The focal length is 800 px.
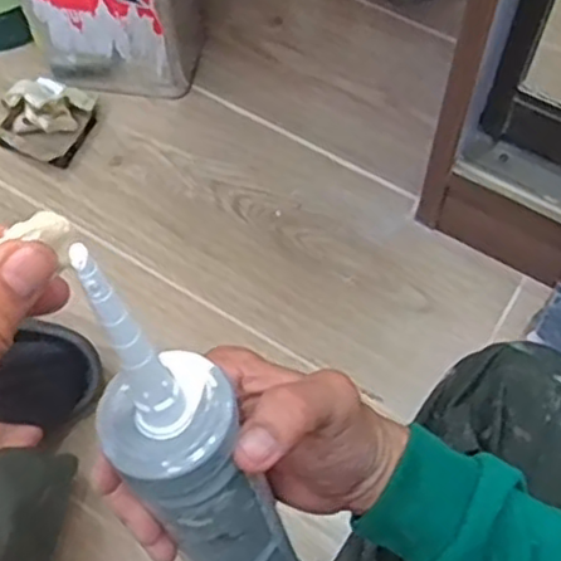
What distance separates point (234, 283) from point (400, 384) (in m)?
0.177

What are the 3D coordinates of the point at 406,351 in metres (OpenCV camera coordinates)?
(0.114, 0.064, 0.725)

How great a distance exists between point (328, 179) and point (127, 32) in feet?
0.788

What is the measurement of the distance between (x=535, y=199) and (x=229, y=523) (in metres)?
0.438

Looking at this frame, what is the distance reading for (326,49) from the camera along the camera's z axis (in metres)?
0.877

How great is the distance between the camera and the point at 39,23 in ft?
2.545

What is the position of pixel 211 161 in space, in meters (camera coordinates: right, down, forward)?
(-0.069, -0.120, 0.806)

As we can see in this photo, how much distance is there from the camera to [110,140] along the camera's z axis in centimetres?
81.8

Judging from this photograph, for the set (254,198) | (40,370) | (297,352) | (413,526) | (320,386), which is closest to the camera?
(320,386)

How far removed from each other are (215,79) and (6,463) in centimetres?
47.3

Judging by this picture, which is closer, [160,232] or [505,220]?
[505,220]

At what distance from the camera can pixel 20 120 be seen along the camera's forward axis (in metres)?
0.813

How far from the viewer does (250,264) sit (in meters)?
0.758

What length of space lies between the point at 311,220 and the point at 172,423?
1.638ft

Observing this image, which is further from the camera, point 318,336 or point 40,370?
point 318,336

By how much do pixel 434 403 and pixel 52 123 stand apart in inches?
18.35

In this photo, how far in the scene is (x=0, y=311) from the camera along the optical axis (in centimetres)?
21.3

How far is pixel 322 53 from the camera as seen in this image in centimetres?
87.3

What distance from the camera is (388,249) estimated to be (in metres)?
0.766

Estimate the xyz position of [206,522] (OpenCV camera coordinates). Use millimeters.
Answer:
(-29, 96, 321)

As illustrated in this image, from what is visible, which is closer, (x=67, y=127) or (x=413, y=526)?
(x=413, y=526)

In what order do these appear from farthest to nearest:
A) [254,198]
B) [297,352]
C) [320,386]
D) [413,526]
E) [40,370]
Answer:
[254,198], [297,352], [40,370], [413,526], [320,386]

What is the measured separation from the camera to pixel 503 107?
25.63 inches
